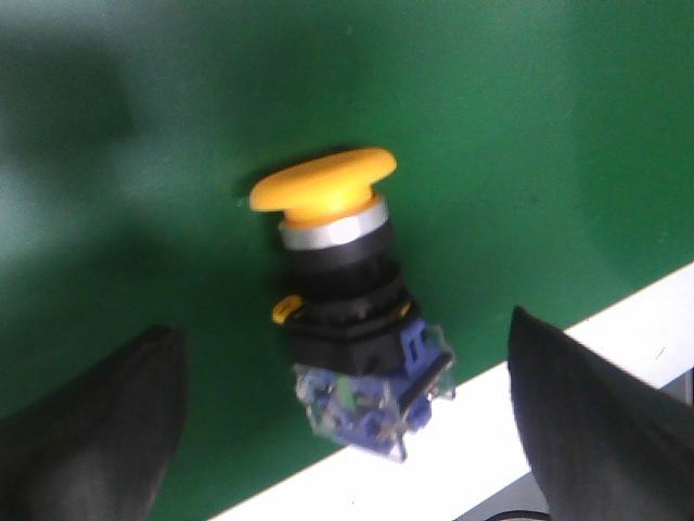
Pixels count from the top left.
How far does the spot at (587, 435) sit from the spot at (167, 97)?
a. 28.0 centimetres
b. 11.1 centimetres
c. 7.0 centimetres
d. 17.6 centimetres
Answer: b. 11.1 centimetres
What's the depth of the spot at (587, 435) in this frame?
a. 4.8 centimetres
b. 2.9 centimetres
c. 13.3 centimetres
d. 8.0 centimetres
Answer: d. 8.0 centimetres
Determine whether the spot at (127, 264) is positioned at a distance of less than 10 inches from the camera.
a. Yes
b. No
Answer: a. Yes
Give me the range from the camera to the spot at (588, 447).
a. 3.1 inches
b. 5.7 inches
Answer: a. 3.1 inches
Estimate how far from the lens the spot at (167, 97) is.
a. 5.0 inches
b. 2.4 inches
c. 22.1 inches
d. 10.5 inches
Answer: a. 5.0 inches
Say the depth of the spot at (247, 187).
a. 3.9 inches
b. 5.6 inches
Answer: b. 5.6 inches
